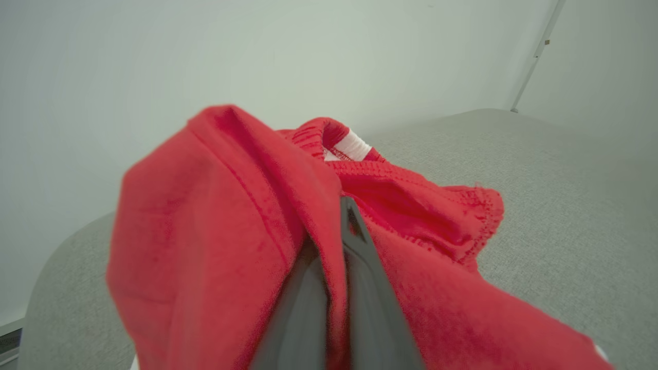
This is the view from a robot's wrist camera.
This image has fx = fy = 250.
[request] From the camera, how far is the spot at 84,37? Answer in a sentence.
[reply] From where the picture was taken, the spot at 84,37 is about 26.7 cm away.
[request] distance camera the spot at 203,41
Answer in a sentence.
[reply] The depth of the spot at 203,41 is 33.0 cm.
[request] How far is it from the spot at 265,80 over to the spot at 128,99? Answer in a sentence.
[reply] The distance separating the spot at 265,80 and the spot at 128,99 is roughly 18.4 cm.
